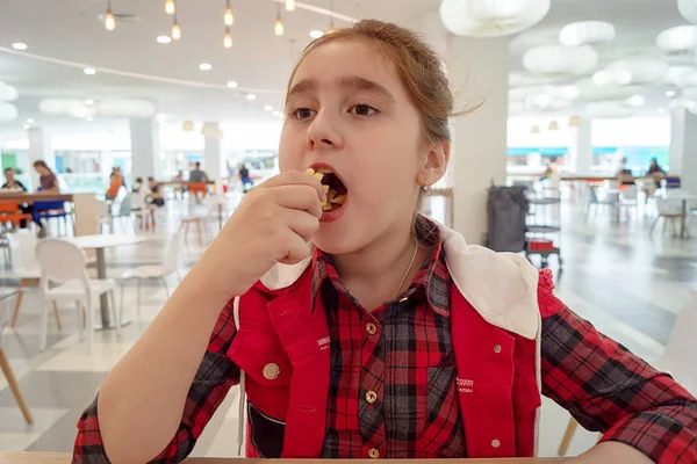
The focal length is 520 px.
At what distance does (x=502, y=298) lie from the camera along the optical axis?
0.86 metres

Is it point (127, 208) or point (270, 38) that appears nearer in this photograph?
point (270, 38)

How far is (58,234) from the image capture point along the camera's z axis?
10.2 meters

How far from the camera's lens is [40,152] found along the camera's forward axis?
20.1m

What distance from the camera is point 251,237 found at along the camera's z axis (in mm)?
674

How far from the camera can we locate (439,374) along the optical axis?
0.83 metres

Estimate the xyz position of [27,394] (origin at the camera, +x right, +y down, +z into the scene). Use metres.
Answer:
(-1.85, 0.94, 2.98)

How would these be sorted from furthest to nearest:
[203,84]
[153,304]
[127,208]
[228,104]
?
1. [228,104]
2. [203,84]
3. [127,208]
4. [153,304]

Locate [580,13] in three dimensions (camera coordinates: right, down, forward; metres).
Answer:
(2.96, -2.79, 6.60)

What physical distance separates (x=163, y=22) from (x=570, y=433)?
6.71 meters

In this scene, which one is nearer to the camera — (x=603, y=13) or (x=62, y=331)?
(x=62, y=331)

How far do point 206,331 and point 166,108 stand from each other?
1724 cm

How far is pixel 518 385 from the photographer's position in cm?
84

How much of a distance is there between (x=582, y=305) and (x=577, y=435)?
2299 mm

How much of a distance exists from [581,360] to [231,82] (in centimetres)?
1202

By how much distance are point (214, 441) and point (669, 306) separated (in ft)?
13.0

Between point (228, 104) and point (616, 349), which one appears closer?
point (616, 349)

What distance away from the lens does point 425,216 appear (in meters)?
1.05

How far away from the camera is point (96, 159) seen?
2716cm

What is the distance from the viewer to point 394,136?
2.74 feet

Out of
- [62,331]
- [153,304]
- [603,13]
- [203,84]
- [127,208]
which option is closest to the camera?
[62,331]

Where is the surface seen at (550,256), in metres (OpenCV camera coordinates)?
(2.66, 0.33, 6.82)

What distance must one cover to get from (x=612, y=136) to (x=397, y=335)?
2485cm
